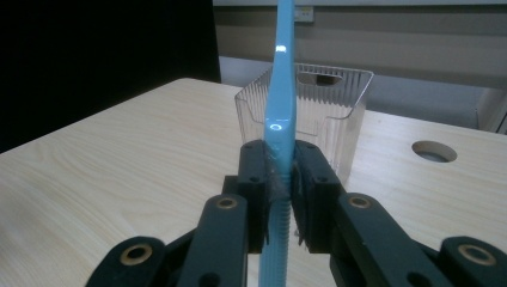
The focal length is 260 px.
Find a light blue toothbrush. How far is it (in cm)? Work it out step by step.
Position in the image: (280, 107)
Endpoints: (266, 142), (294, 144)
Apparent size = sqrt((294 - 266)^2 + (144 - 142)^2) = 28 px
Real size: about 1.0 cm
Depth = focal length * real size / apparent size = 260 * 1.0 / 28 = 9.3 cm
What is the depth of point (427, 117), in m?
1.642
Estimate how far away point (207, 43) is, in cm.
134.0
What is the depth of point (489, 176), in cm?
28.4
